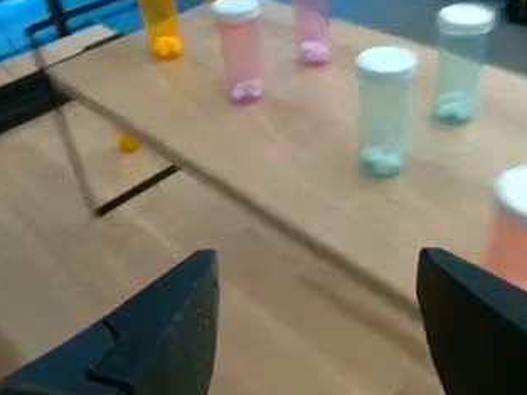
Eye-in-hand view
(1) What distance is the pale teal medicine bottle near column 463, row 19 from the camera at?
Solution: Depth: 27.9 cm.
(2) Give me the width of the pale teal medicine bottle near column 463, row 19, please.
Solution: Roughly 2.3 cm.
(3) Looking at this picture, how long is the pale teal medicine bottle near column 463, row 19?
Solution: Looks like 6.6 cm.
